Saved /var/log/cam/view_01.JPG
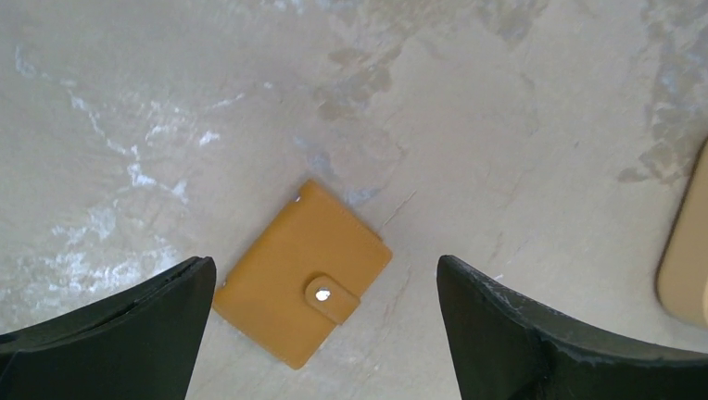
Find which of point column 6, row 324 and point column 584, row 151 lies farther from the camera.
point column 584, row 151
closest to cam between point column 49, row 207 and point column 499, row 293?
point column 499, row 293
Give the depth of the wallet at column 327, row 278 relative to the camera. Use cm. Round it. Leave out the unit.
26
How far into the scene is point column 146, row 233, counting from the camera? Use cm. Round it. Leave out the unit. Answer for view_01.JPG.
25
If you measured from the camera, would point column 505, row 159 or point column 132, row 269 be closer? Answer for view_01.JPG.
point column 132, row 269
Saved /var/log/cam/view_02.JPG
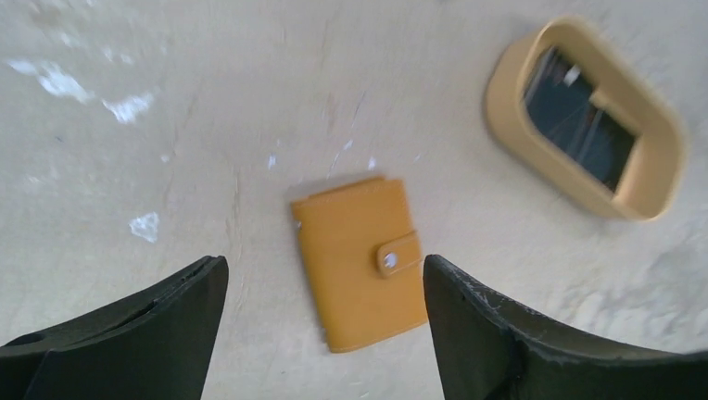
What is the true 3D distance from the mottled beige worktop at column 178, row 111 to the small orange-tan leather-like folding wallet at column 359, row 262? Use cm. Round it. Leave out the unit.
15
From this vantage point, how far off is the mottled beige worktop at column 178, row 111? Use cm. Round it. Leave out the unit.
24
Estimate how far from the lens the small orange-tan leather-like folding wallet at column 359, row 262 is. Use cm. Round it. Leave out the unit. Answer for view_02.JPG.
26
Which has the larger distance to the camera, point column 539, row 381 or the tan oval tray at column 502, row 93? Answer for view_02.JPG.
tan oval tray at column 502, row 93
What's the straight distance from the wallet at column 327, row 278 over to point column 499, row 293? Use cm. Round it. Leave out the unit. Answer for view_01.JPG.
17
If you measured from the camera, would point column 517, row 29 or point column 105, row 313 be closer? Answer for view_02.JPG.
point column 105, row 313
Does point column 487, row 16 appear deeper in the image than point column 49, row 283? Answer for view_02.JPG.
Yes.
